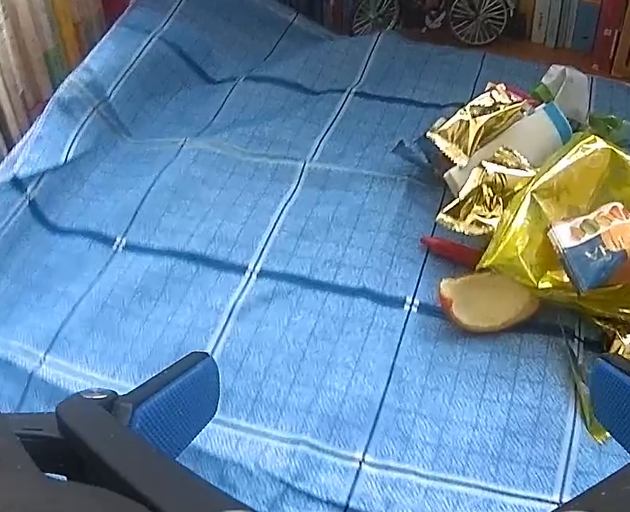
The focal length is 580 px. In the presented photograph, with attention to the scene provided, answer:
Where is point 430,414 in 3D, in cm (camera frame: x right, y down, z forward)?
(6.3, 9.0, 31.8)

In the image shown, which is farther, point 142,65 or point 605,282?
point 142,65

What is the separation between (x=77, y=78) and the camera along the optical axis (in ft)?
1.464

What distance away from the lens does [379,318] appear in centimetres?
36.2

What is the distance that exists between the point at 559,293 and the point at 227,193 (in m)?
0.253

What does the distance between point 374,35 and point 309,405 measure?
382 mm

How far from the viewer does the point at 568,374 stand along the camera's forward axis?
31.7 centimetres

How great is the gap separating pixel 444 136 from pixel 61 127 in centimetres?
30.1

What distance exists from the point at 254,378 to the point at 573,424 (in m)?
0.188

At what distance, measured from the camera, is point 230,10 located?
55.4 centimetres

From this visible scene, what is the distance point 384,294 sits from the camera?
14.68 inches

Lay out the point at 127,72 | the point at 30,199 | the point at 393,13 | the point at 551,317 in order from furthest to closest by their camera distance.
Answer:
the point at 393,13 > the point at 127,72 > the point at 30,199 > the point at 551,317

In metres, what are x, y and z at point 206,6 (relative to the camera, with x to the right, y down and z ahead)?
(-0.116, -0.246, 0.545)

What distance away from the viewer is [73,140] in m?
0.449

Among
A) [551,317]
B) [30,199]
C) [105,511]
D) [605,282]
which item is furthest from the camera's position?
[30,199]

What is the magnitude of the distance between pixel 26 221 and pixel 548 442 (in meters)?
0.394

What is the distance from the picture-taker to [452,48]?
0.547 meters

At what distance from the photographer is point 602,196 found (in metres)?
0.338

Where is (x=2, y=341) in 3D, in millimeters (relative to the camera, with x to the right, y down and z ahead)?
(-225, 63, 373)

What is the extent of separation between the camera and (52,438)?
0.295ft

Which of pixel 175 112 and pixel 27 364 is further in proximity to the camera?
pixel 175 112

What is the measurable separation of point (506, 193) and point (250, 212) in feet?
0.603

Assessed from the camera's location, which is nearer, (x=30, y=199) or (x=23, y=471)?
(x=23, y=471)
